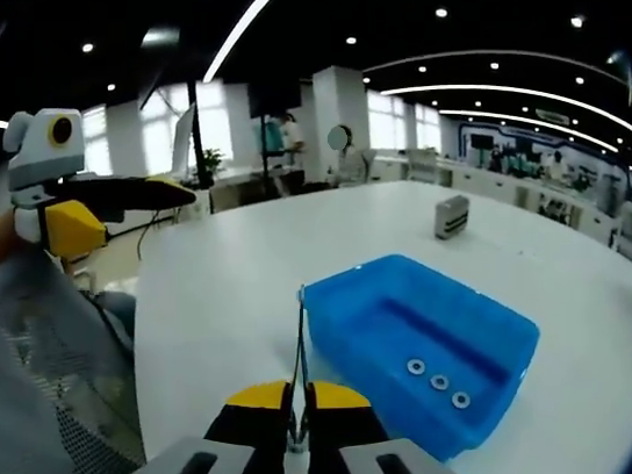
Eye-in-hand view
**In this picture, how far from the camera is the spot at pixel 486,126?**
The range from the camera to the spot at pixel 486,126 is 481.2 centimeters.

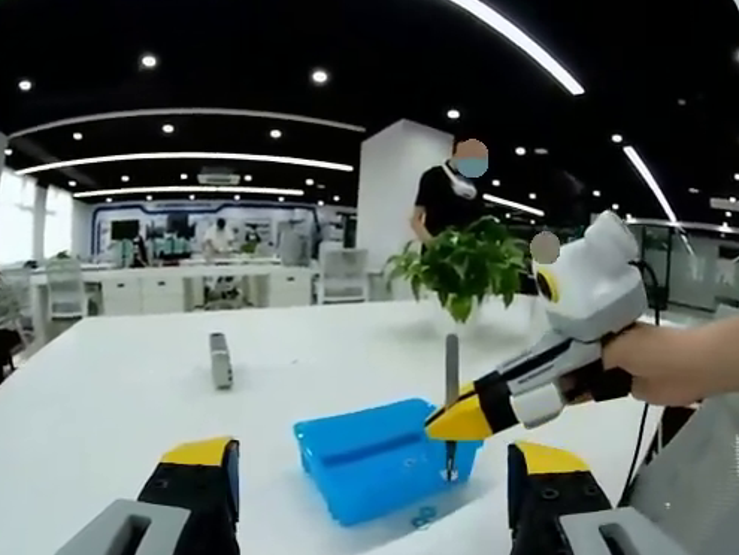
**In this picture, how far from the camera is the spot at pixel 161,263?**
The range from the camera to the spot at pixel 161,263 is 465.1 centimeters.

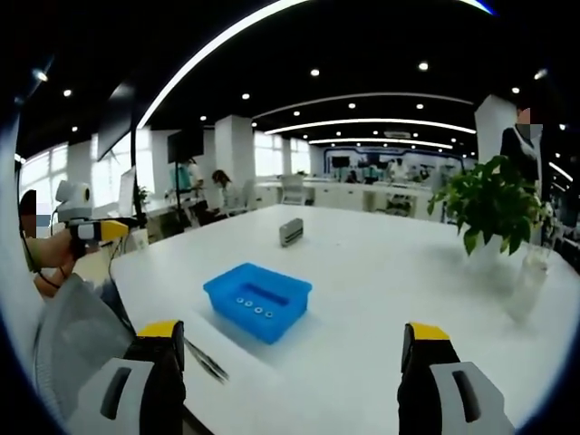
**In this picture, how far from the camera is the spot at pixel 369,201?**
The range from the camera to the spot at pixel 369,201 is 292.7 centimeters.

